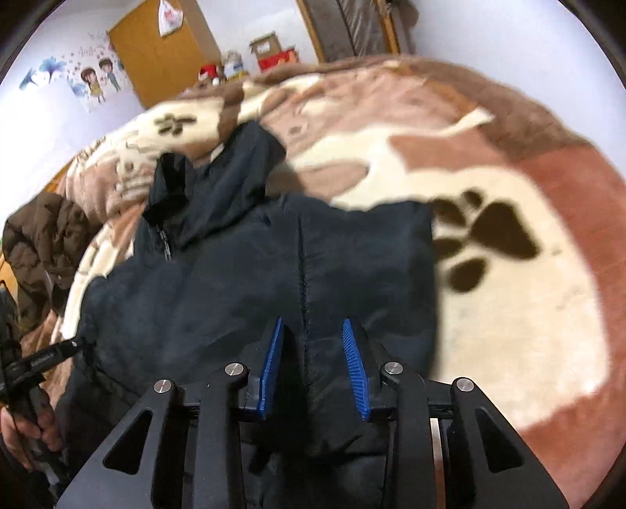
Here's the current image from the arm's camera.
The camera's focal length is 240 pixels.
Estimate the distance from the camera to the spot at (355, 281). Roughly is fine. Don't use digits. one hundred fifty-six millimetres
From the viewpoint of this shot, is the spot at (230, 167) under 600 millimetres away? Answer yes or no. yes
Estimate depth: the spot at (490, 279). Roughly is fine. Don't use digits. one hundred fifty-seven millimetres
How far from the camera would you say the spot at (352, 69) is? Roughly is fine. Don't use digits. seven hundred four millimetres
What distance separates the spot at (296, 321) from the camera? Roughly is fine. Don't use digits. one hundred forty-eight millimetres
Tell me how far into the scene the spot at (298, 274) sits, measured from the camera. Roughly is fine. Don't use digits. one hundred sixty-eight millimetres
